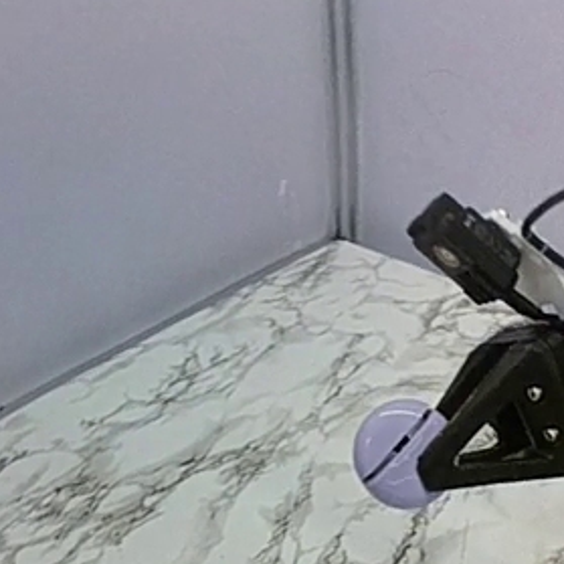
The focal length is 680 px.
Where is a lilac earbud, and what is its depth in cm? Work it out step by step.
Position in the image: (401, 427)
Edges: (393, 506), (403, 401)
Size in pixels = √((403 − 393)² + (506 − 401)²) = 105 px
Real size ≈ 4.8 cm
Distance = focal length × real size ÷ size in pixels = 680 × 4.8 ÷ 105 = 31.1 cm
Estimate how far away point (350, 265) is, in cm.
85.5
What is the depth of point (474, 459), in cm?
29.4
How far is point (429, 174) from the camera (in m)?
0.831
